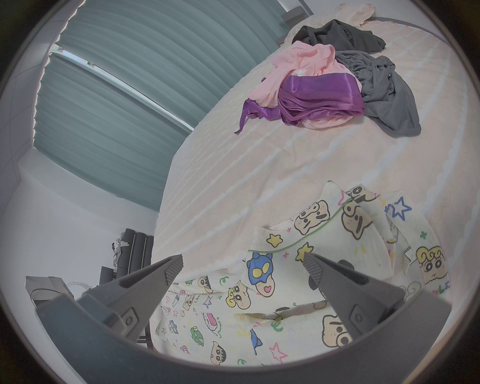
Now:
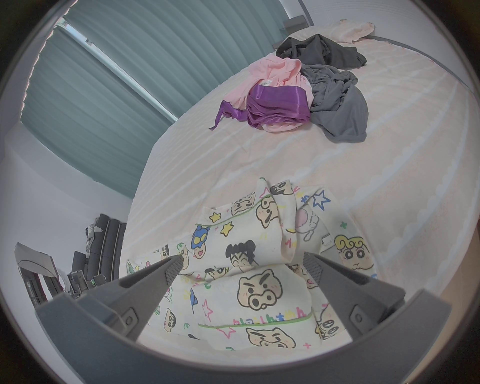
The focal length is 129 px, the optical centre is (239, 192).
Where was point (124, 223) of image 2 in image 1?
[150, 236]
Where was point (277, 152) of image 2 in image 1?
[333, 152]
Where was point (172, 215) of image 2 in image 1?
[208, 235]
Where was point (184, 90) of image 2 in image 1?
[196, 99]
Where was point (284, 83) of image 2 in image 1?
[323, 72]
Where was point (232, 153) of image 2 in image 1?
[272, 158]
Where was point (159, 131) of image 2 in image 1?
[177, 142]
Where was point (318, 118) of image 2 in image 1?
[372, 110]
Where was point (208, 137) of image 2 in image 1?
[235, 142]
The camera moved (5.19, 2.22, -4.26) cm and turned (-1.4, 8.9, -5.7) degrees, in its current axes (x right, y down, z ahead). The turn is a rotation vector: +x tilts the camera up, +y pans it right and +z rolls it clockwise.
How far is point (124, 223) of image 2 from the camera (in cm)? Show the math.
Match in image 1: (150, 236)
Lens distortion: too large to triangulate
Depth by eye ≈ 156.7 cm
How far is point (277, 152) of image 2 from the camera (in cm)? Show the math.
Match in image 1: (333, 152)
Lens distortion: too large to triangulate
Depth by eye ≈ 23.2 cm
